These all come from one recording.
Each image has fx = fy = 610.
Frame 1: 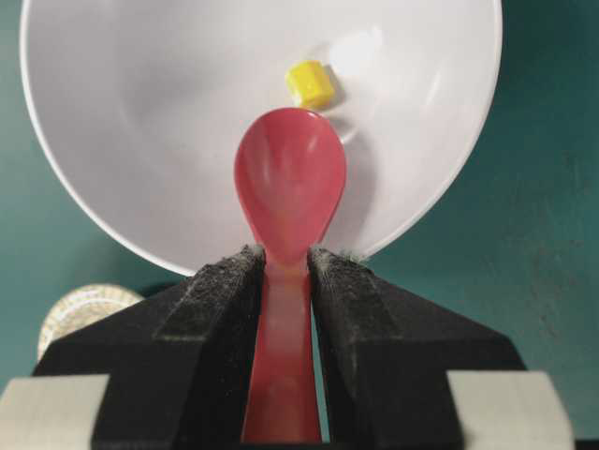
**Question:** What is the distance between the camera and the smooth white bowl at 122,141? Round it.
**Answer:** Roughly 22 centimeters from the viewpoint.

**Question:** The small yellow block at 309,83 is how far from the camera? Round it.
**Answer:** That's 23 centimeters.

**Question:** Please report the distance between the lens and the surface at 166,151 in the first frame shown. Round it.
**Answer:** 23 centimeters from the camera.

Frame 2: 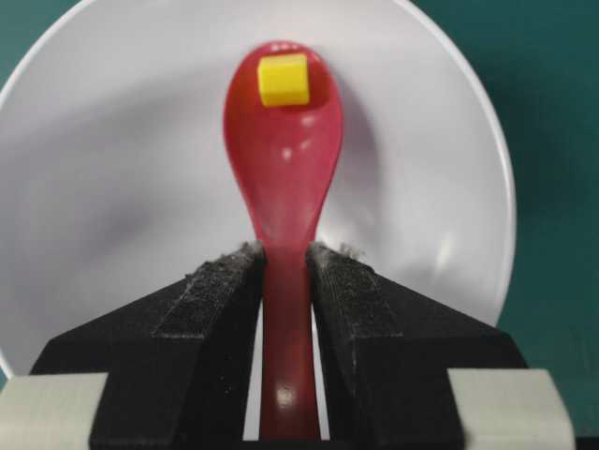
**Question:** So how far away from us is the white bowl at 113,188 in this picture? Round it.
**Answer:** Around 21 centimeters.

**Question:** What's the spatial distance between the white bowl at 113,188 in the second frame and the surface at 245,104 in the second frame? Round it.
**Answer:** I get 6 centimeters.

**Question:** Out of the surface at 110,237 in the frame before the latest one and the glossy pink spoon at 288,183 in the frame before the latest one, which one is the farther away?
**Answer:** The surface at 110,237 in the frame before the latest one sits farther back.

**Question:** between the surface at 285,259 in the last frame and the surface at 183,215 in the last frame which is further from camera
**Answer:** I'd go with the surface at 183,215 in the last frame.

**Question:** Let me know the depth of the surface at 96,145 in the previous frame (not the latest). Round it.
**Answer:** 21 centimeters, roughly.

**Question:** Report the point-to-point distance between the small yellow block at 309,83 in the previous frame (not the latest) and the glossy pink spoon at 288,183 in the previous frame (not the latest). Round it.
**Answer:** Around 5 centimeters.

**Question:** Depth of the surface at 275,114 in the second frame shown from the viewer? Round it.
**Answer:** That's 20 centimeters.

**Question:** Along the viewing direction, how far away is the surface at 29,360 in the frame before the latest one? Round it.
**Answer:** About 29 centimeters from the camera.

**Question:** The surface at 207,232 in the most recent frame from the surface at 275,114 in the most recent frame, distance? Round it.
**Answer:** Around 5 centimeters.

